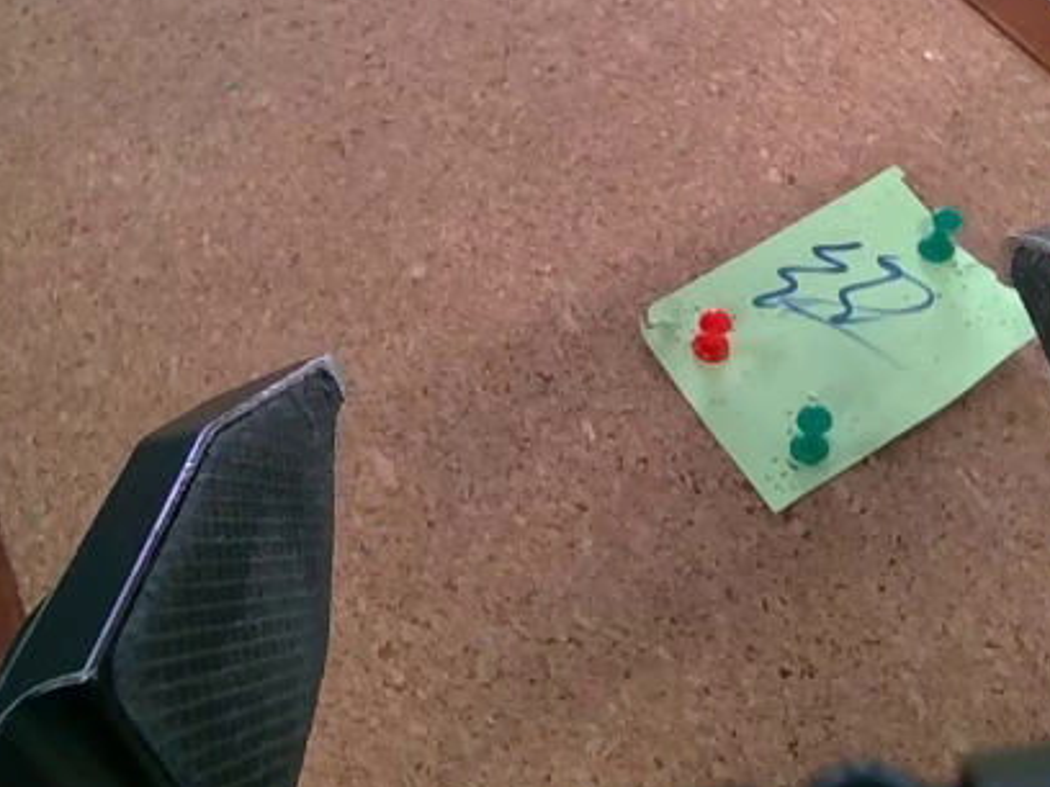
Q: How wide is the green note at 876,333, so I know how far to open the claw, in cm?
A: 5.1 centimetres
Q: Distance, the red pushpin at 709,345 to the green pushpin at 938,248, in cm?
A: 5.8 centimetres
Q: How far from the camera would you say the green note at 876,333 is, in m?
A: 0.215 metres
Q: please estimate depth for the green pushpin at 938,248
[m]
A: 0.224 metres
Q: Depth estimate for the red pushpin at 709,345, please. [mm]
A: 211 millimetres
